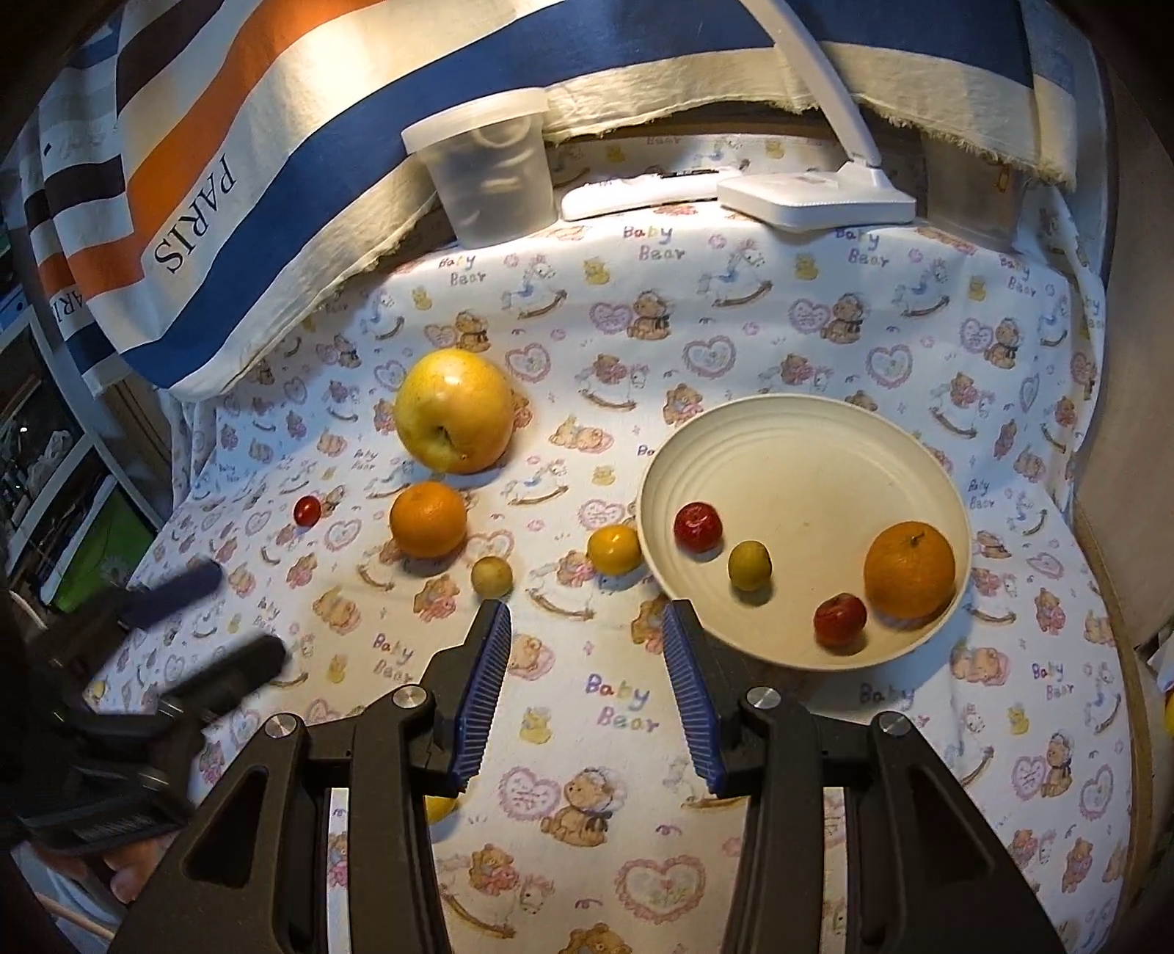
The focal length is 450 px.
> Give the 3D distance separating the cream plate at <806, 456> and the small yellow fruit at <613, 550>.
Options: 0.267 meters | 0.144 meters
0.144 meters
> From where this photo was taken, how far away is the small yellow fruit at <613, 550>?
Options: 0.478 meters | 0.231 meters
0.231 meters
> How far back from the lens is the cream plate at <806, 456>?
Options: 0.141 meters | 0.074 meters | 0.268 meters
0.268 meters
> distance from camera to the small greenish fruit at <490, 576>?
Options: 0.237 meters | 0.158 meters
0.237 meters
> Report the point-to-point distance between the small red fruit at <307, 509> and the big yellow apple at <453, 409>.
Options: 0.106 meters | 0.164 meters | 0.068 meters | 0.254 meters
0.164 meters
